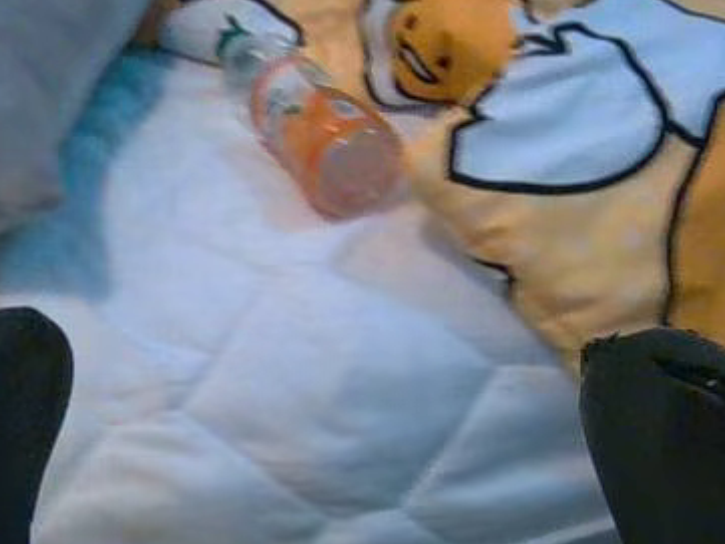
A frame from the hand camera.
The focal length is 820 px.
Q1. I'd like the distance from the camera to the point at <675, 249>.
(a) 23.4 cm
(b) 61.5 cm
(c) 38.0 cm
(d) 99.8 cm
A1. c

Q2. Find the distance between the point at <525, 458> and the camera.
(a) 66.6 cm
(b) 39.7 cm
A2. b

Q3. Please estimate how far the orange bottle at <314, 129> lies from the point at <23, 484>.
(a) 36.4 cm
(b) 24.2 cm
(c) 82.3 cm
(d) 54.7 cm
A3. a

